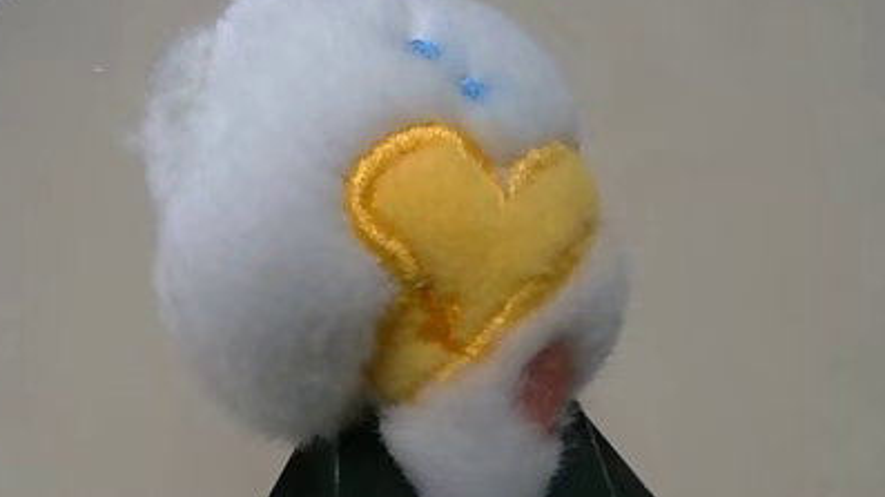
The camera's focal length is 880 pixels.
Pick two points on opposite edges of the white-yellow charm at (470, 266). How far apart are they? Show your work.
Actual size ≈ 3.5 cm
Edge pixels: (258, 427), (594, 174)
Size in pixels = √((594 − 258)² + (427 − 174)²) = 421 px
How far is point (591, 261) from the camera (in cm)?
7.0
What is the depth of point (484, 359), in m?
0.07
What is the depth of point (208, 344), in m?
0.07
